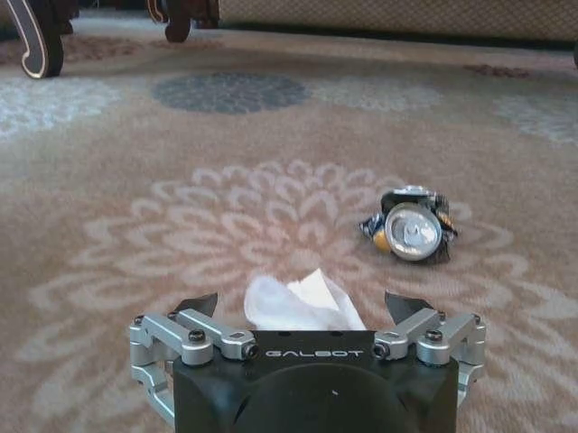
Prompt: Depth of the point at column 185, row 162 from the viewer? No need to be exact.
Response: 0.50 m.

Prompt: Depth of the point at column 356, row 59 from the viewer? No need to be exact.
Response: 1.21 m.

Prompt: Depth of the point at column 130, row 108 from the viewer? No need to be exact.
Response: 0.69 m.

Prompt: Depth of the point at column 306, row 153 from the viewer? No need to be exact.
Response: 0.53 m.

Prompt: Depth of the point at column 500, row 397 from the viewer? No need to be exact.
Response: 0.22 m.

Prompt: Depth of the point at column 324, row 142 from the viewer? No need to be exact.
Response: 0.57 m.

